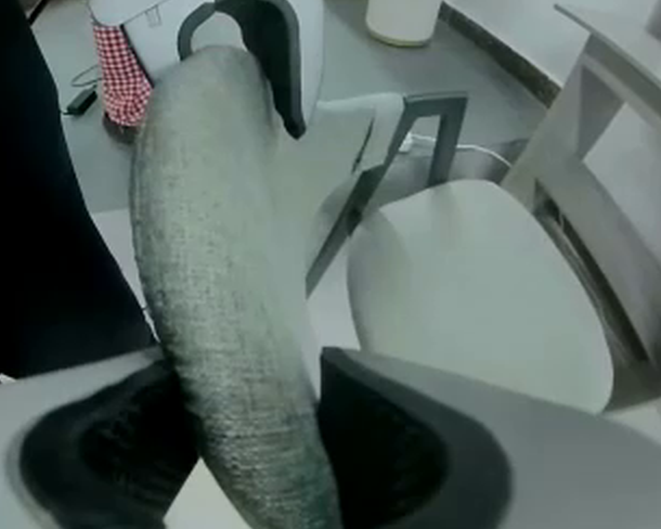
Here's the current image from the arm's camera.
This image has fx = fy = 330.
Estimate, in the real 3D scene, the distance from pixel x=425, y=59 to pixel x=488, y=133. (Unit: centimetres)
43.8 centimetres
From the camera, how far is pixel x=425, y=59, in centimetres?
111.7 centimetres
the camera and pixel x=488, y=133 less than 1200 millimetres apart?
yes
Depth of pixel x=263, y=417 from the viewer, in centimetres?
7.7 centimetres
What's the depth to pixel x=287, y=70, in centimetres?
16.4 centimetres
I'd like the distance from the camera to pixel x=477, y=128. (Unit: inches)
37.5 inches
